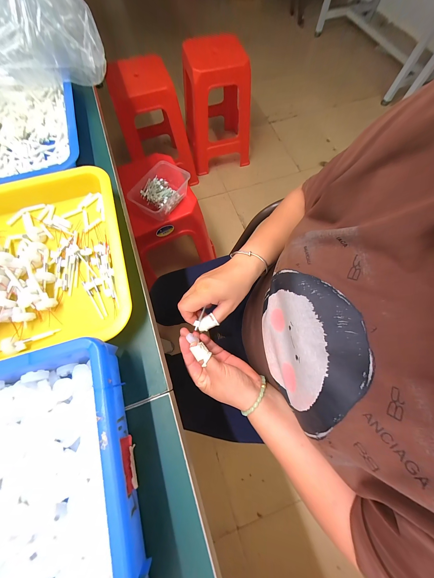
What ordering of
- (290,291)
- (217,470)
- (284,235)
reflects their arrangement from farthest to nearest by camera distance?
(217,470) > (284,235) > (290,291)

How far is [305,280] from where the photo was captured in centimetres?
23.4

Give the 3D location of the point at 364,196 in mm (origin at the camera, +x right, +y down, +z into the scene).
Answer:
(146, -91, 199)

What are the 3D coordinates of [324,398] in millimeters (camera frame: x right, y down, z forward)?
(105, 108, 193)

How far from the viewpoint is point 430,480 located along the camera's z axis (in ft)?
0.43

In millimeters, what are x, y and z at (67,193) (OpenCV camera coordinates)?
(-227, -144, 310)

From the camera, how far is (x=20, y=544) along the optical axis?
0.546 ft

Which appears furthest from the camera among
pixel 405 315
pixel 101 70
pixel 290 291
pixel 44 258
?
pixel 101 70

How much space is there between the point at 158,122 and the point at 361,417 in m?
1.58

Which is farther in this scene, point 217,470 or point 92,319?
point 217,470

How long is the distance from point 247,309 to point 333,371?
0.22m

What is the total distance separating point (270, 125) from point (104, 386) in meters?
1.69

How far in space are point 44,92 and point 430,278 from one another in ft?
2.11

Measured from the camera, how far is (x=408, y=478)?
139 mm

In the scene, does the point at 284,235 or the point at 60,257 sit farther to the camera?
the point at 284,235

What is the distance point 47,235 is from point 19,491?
0.29 m

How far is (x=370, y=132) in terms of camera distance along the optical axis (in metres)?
0.21

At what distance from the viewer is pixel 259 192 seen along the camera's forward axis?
4.028ft

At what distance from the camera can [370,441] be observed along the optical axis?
0.524 feet

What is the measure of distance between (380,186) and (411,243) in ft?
0.21

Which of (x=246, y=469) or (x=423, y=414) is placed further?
(x=246, y=469)

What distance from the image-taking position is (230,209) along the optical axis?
117.0 centimetres

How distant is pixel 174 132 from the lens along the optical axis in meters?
1.05
